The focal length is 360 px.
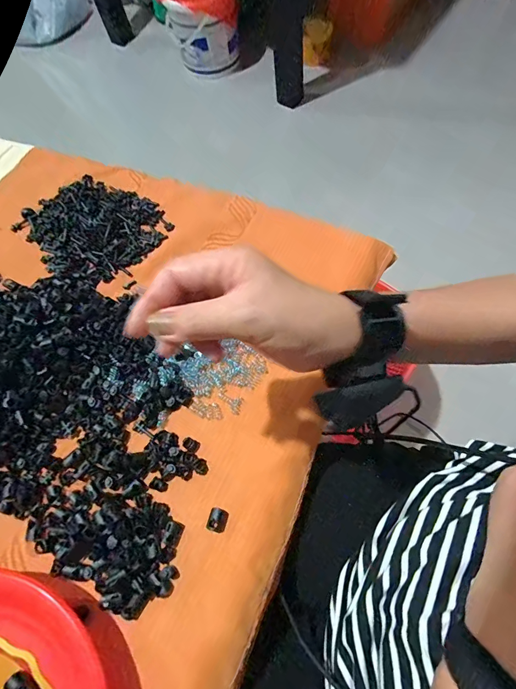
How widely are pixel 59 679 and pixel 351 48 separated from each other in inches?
68.75

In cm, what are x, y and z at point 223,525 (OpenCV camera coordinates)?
(-3.1, 17.0, 33.0)

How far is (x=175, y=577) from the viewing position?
318mm

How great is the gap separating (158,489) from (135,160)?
2.267 meters

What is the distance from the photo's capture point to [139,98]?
77.00 inches

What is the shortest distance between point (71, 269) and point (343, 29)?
4.480ft

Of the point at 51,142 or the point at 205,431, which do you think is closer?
the point at 205,431

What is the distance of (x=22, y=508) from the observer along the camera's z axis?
0.359 m

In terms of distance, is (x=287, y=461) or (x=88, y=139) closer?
(x=287, y=461)

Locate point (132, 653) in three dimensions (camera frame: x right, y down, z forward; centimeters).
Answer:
(-10.4, 26.0, 29.8)

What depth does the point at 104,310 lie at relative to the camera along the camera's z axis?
43.9 cm

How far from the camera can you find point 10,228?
21.15 inches

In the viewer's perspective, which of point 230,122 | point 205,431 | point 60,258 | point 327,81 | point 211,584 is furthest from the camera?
point 230,122

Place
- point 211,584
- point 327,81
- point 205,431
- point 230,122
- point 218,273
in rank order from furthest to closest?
1. point 230,122
2. point 327,81
3. point 205,431
4. point 211,584
5. point 218,273

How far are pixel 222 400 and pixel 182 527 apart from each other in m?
0.127

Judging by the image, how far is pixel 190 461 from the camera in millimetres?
359

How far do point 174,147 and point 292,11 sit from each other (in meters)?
1.007

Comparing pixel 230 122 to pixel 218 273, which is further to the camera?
pixel 230 122

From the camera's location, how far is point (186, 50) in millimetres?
1415

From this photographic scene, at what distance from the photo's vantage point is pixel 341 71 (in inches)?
55.18

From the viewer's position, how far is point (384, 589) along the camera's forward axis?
0.286 meters

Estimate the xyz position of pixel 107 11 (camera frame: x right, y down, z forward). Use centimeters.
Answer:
(-59.1, -131.5, 152.9)

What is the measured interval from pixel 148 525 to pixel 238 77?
1633 millimetres
